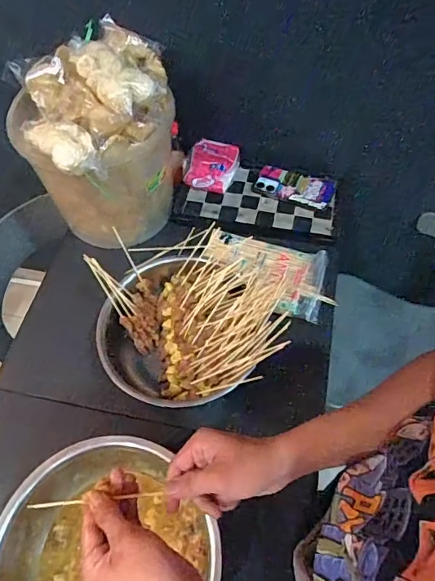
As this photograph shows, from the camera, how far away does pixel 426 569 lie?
295 mm

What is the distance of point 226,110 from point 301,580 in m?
0.789

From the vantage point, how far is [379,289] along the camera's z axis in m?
1.228

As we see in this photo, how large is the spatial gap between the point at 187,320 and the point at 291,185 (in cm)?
38.7

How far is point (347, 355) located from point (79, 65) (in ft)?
2.787

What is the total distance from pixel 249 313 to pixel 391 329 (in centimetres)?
58.0

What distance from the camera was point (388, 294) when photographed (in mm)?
1225

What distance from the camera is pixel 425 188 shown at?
1002 millimetres

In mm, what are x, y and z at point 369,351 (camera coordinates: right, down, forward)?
(376, 150, 1129)

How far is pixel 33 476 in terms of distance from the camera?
0.632m

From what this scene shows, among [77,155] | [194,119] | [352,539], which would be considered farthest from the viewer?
[194,119]

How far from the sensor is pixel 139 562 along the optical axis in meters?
0.379

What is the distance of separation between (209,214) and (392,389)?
0.594m

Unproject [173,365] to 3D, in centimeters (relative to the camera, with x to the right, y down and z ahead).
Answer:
(-7.7, 13.2, 79.8)

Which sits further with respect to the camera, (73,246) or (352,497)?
(73,246)

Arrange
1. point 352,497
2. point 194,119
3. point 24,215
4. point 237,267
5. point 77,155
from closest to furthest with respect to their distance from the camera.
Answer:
point 352,497 < point 77,155 < point 237,267 < point 194,119 < point 24,215

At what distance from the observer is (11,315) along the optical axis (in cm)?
173.2

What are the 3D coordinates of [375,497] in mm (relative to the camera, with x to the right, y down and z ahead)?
(135, 177, 392)

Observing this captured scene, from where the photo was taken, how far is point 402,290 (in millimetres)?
1225

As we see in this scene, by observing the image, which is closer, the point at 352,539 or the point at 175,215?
the point at 352,539

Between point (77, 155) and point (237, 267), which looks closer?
point (77, 155)

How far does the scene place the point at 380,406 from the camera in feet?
1.513

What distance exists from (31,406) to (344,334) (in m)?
0.737
